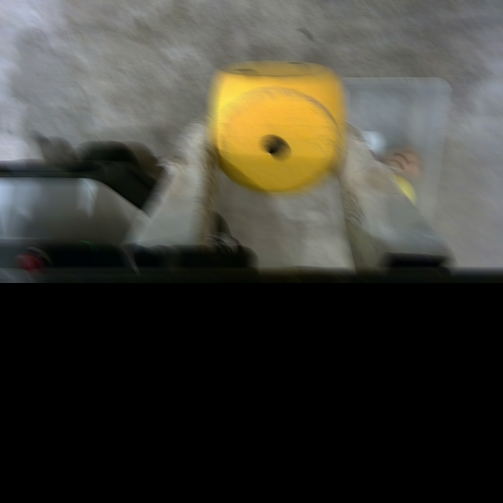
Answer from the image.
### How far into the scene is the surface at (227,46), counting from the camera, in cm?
52.3

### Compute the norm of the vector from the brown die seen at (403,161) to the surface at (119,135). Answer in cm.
60.8

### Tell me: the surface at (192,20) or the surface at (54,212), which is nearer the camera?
surface at (54,212)

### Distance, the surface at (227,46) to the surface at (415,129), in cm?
42.5

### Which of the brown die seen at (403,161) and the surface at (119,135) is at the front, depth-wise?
brown die seen at (403,161)

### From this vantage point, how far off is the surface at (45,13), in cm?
53.4

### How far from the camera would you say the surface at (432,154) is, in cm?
46.6

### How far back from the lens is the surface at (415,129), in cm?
51.1

